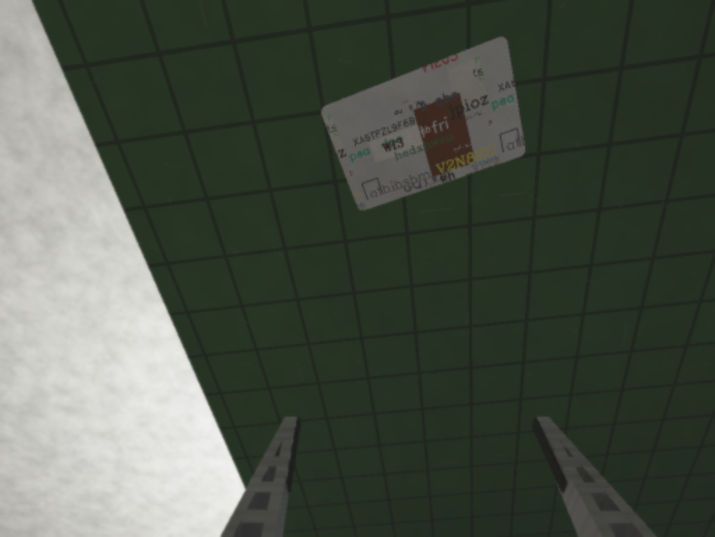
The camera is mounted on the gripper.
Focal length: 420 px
When the card near (428, 125) and pixel (144, 490) are compared by distance to the camera, the closer is the card near (428, 125).
The actual distance between pixel (101, 192) and the card near (428, 125) is close to 1074mm.
The nearer to the camera, of pixel (668, 294) and pixel (169, 16), is pixel (169, 16).
From the viewpoint of this photo, pixel (166, 209) is 216mm away.
Looking at pixel (327, 312) and pixel (101, 192), the one further back is pixel (101, 192).
From where the picture was taken, pixel (136, 113) is about 193mm away.
The distance from pixel (327, 312) to pixel (169, 16) is 163mm.
As the crow flies, pixel (144, 490) to pixel (136, 113) is 1842mm.
